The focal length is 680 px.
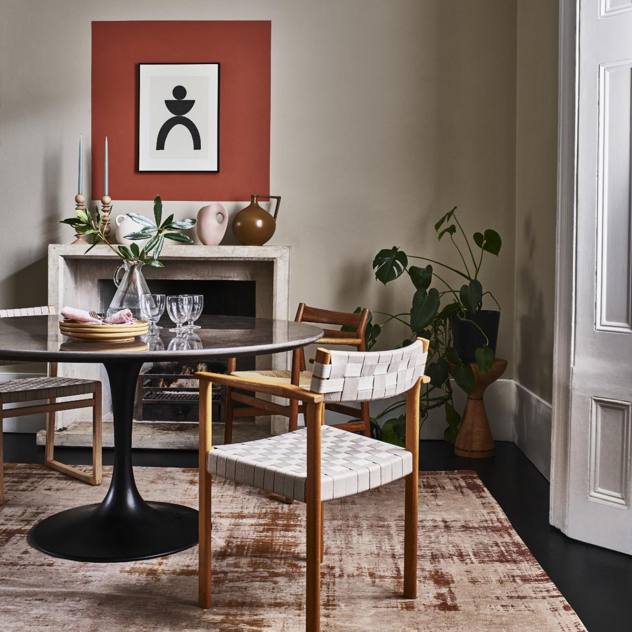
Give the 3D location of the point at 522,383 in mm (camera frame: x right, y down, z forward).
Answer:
(1182, 385, 3891)

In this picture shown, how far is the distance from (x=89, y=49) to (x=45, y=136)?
1.92 ft

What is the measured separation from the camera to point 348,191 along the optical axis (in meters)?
4.06

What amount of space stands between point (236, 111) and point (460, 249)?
157 cm

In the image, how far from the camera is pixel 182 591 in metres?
2.06

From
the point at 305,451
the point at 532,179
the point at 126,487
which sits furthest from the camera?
the point at 532,179

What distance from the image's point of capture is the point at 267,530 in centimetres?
254

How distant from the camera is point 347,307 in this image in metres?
4.11

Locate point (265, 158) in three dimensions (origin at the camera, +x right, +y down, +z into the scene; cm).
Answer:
(-30, -94, 407)

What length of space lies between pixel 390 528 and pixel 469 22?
2.95 meters

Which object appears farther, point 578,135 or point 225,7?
point 225,7

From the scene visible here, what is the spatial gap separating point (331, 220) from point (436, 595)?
8.15 ft

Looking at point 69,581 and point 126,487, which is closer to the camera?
point 69,581

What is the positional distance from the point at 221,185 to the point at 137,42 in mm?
983

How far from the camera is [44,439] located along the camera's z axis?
371 cm

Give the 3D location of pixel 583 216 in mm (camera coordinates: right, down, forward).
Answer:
(1003, -374, 2549)

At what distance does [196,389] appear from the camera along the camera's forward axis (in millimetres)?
4062

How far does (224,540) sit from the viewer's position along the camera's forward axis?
96.7 inches

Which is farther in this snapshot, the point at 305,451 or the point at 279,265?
the point at 279,265

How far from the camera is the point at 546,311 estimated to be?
11.3 feet

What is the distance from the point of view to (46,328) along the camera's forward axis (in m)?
2.44

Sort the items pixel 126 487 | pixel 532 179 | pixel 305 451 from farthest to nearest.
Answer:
pixel 532 179
pixel 126 487
pixel 305 451

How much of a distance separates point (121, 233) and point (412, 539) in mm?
2567
